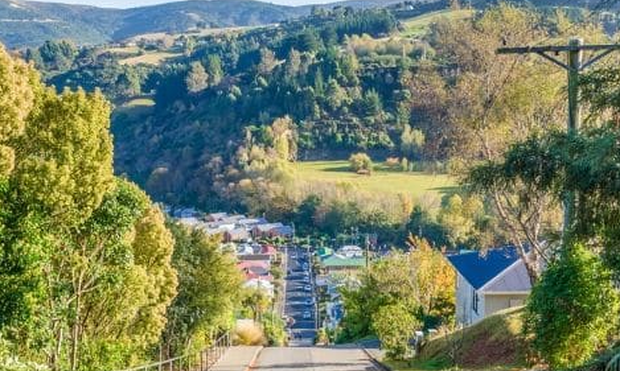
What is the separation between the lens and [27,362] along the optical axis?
2036cm

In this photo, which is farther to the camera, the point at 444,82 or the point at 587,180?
the point at 444,82

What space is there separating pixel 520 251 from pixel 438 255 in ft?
129

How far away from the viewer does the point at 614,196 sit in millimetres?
13842

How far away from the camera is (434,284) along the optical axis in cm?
7130

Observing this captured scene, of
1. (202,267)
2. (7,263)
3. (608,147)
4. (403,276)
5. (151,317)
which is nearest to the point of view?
(608,147)

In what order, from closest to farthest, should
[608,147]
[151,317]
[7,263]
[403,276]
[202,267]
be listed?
[608,147] < [7,263] < [151,317] < [202,267] < [403,276]

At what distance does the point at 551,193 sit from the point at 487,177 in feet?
3.50

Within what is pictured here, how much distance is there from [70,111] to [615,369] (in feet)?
41.9

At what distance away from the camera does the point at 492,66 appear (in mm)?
32883

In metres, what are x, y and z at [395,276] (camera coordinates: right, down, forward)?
(6.05, 6.43, 65.15)

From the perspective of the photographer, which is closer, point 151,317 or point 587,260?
point 587,260

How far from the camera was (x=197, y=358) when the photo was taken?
44.0m

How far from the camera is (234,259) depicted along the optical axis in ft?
160

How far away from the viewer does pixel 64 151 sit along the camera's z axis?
20624 millimetres

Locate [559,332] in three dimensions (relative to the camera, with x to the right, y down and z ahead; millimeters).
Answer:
(5985, 3519, 22189)

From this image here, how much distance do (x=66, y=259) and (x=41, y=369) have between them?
5.14m

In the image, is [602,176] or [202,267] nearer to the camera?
[602,176]

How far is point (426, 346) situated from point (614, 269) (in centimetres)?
3547

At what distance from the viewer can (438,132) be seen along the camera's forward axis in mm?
34852

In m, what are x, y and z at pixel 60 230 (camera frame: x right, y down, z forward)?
(-6.04, 1.09, 22.23)

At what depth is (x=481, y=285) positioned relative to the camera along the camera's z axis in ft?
188

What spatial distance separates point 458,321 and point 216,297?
29118mm
